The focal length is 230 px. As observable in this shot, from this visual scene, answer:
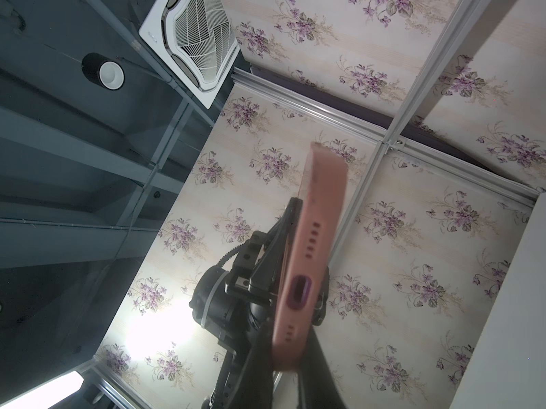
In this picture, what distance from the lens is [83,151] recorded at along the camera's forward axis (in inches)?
75.26

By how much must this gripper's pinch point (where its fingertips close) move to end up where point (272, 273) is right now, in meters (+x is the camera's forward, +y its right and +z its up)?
(0.121, -0.004, -0.011)

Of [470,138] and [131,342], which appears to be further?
[131,342]

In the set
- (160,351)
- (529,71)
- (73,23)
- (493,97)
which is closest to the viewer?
(529,71)

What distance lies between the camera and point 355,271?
676 mm

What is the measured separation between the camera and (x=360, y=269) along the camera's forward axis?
674 millimetres

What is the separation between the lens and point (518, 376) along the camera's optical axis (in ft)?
1.35

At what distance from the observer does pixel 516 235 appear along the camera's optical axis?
0.59m

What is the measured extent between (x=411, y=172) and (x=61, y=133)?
7.445ft

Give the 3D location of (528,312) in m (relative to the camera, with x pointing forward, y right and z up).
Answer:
(0.445, 0.517, -0.203)

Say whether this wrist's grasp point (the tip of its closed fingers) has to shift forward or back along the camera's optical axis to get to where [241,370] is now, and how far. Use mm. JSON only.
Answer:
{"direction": "forward", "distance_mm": 190}

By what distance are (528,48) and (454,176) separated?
348mm

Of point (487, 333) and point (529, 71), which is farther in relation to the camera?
point (487, 333)

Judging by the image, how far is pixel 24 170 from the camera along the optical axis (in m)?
1.97

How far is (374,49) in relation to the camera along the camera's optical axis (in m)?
0.52

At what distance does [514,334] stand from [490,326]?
68 millimetres

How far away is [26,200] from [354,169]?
2.78 metres

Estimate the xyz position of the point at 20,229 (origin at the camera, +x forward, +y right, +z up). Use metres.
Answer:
(1.719, -1.806, -0.167)

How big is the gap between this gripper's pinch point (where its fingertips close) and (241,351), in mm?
233

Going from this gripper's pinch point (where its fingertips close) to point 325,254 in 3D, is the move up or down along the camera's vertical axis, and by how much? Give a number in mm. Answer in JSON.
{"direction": "up", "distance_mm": 37}

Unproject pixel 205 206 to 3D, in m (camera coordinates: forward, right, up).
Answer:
(0.796, -0.228, -0.006)

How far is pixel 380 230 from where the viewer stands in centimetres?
67.6

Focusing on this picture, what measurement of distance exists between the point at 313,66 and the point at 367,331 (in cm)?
73.5

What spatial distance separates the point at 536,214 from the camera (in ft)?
1.73

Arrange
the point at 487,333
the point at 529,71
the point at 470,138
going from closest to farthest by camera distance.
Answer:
the point at 529,71, the point at 487,333, the point at 470,138

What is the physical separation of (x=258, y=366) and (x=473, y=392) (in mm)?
694

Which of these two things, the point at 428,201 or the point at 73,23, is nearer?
the point at 428,201
